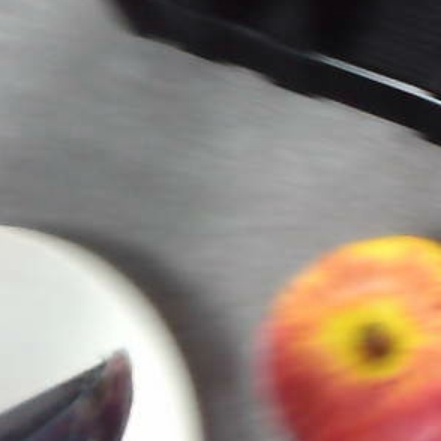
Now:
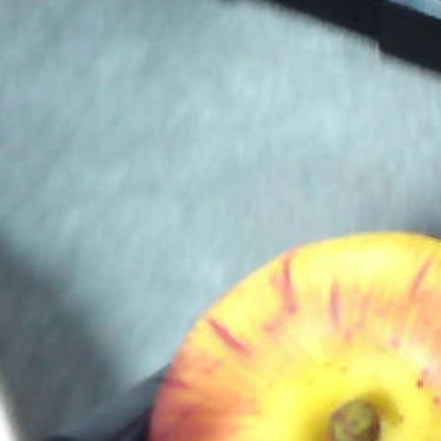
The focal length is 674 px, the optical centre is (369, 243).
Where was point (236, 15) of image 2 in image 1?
[321, 114]
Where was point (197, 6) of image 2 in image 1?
[295, 107]
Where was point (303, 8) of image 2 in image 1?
[367, 109]
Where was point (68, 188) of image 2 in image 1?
[209, 228]
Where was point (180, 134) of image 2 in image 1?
[283, 193]
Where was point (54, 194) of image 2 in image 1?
[200, 232]
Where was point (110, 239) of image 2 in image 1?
[236, 262]
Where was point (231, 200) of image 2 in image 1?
[317, 237]
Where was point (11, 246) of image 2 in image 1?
[172, 266]
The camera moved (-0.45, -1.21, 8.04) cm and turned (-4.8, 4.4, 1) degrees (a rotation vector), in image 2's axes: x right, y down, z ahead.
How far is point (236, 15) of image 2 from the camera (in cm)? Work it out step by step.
Same point in image 1: (321, 114)
Lens distortion: small
Without the rotation = (321, 114) rotated by (4.8, -4.4, -1) degrees = (264, 54)
Disparity in y = 54 - 15 = 39 px
Pixels from centre = 54 - 243 = -189 px
Depth = (focal length * move down - pixels from centre * move ahead) / disparity = (674 * (-1.21) - (-189) * 8.04) / 39 = (-815.54 - (-1519.56)) / 39 = 704.02 / 39 = 18.1 cm
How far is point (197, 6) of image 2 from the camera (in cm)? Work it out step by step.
Same point in image 1: (295, 107)
Lens distortion: small
Without the rotation = (295, 107) rotated by (4.8, -4.4, -1) degrees = (237, 47)
Disparity in y = 47 - 6 = 41 px
Pixels from centre = 47 - 243 = -196 px
Depth = (focal length * move down - pixels from centre * move ahead) / disparity = (674 * (-1.21) - (-196) * 8.04) / 41 = (-815.54 - (-1575.84)) / 41 = 760.3 / 41 = 18.5 cm
